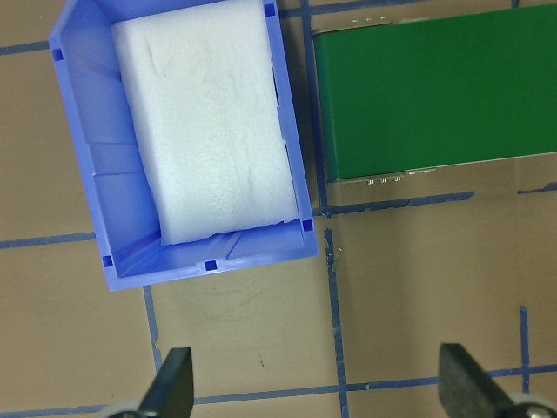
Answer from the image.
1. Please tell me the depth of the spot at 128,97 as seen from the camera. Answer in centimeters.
Roughly 45.9 centimeters from the viewpoint.
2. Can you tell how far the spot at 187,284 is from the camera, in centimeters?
I'd say 52.2 centimeters.
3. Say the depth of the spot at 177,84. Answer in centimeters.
The camera is 45.7 centimeters from the spot at 177,84.
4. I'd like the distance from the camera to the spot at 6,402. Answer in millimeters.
550 millimeters.
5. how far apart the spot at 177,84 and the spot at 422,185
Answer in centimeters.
It's about 31.4 centimeters.
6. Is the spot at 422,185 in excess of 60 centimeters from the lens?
nope
